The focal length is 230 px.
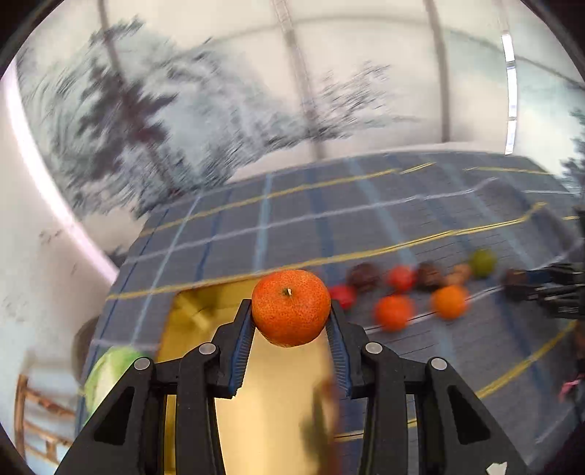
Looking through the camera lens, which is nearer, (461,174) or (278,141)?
(461,174)

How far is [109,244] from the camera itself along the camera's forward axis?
723 millimetres

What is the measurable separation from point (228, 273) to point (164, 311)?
0.396 ft

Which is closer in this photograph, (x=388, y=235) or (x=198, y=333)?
(x=198, y=333)

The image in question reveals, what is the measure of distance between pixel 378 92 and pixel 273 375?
741mm

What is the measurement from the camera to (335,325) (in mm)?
93

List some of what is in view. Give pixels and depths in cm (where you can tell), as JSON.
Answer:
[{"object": "orange tangerine", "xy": [290, 308], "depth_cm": 9.4}, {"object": "open gold-lined tin", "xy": [190, 311], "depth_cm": 27.0}, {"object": "wooden chair", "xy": [20, 407]}, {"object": "green cabbage", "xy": [109, 369]}]

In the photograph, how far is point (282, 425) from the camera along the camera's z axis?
0.160 m

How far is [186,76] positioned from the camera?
432 millimetres

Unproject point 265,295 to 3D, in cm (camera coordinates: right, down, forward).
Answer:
(-1.1, 2.1, 10.0)

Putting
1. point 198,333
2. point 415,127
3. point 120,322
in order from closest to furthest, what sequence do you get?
point 198,333 → point 120,322 → point 415,127

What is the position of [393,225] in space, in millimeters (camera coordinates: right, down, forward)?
(155, -35, 315)

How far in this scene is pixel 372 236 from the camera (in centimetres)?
30.8

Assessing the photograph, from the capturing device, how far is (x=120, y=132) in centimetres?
47.3

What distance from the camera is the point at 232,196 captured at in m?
0.514

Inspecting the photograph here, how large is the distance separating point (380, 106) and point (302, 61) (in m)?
0.272

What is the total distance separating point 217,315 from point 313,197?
0.902 feet

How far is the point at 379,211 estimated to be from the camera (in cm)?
34.6
